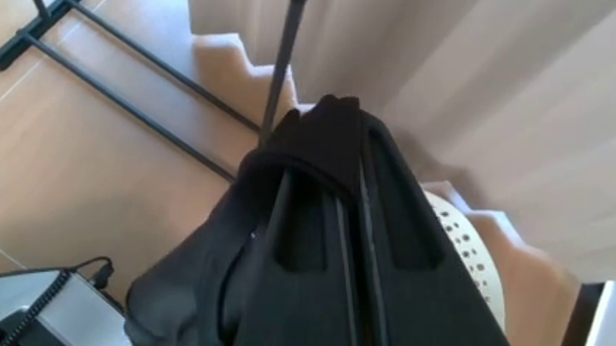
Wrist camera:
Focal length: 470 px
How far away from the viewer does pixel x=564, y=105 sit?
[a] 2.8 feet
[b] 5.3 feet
a
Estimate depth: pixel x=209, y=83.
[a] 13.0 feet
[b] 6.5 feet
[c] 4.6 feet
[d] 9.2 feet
c
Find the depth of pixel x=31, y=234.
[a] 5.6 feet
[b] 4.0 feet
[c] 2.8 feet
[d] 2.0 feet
b
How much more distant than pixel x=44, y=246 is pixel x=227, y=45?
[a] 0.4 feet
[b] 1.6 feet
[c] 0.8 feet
c
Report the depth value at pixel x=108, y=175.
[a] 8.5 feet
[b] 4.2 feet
b
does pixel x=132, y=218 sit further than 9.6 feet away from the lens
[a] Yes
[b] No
b
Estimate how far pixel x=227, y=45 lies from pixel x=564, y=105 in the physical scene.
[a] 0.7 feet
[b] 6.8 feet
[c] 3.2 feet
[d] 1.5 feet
c
